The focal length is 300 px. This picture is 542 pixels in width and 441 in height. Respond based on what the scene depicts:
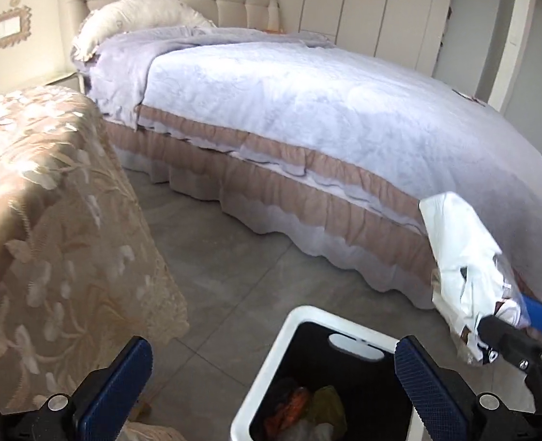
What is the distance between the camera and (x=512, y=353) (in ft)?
0.34

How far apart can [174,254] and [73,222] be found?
0.71m

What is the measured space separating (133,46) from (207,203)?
0.67 m

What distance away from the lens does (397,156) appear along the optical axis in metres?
0.57

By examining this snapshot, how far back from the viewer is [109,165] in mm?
209

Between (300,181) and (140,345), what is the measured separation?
2.202ft

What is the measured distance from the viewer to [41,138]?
13.9 centimetres

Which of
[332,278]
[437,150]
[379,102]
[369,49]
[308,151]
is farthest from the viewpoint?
[369,49]

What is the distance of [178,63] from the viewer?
2.568 ft

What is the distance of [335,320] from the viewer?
0.36 meters

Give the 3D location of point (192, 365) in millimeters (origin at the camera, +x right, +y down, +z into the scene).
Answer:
(-168, 301, 562)

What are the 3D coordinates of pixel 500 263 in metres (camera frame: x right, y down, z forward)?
(0.146, 0.022, 0.147)

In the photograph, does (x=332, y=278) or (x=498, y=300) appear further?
(x=332, y=278)

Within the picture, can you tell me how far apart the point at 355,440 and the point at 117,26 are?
1629 mm

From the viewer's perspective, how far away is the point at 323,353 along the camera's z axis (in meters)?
0.39

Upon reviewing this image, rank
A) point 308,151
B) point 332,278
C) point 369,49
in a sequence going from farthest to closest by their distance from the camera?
point 369,49 > point 332,278 > point 308,151

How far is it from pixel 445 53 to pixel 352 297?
3.51 m

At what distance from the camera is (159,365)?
547 millimetres

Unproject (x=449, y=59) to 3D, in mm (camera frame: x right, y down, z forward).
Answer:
(2121, -2027, 2755)

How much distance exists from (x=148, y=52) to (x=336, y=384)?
107.0 centimetres

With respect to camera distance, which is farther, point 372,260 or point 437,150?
point 372,260

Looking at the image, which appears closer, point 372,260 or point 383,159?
point 383,159

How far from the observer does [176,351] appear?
22.88 inches
